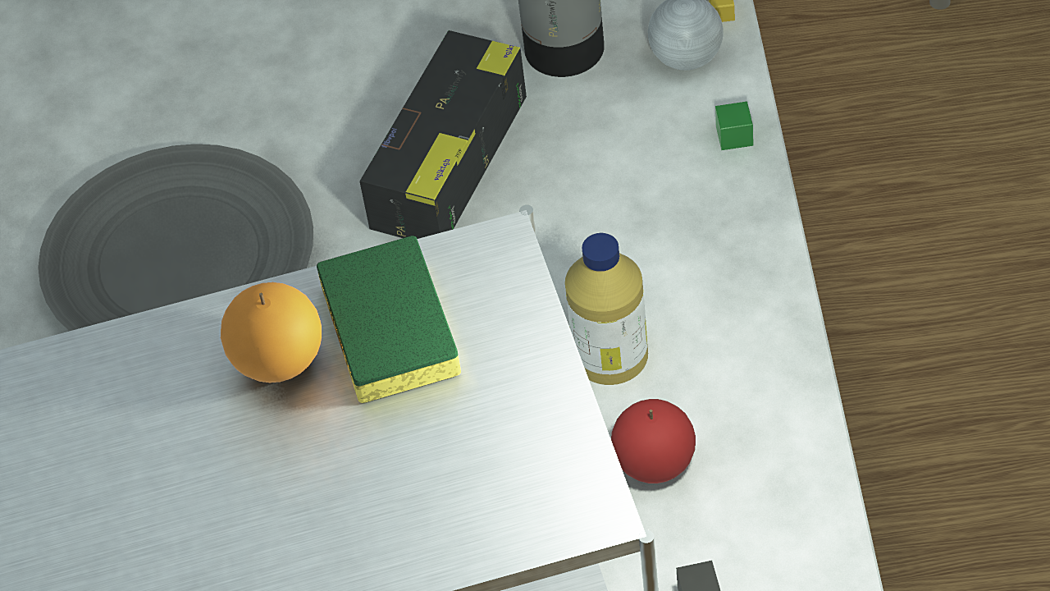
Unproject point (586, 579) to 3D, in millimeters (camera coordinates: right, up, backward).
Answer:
(48, -225, -1982)

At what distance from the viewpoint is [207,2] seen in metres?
2.454

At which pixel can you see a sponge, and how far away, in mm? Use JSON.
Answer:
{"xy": [388, 319], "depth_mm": 1745}

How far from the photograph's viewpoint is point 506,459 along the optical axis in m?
1.694

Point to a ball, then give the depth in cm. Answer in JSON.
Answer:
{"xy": [685, 33], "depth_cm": 228.8}

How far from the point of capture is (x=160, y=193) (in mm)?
2292

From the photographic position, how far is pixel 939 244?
312.8 cm

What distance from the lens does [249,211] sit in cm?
226.9

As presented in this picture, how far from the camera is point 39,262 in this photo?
2.236 metres

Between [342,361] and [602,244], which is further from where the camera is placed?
[602,244]

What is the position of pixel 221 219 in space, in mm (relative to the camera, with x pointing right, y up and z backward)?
(-275, 69, -2269)

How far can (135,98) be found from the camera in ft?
7.810

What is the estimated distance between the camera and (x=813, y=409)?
208.5 centimetres

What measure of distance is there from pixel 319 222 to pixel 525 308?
52.7cm

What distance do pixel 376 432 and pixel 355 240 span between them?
0.550 meters

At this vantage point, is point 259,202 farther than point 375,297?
Yes

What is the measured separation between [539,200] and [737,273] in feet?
0.653

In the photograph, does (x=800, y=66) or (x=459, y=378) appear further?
(x=800, y=66)

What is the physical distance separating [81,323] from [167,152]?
20.5cm
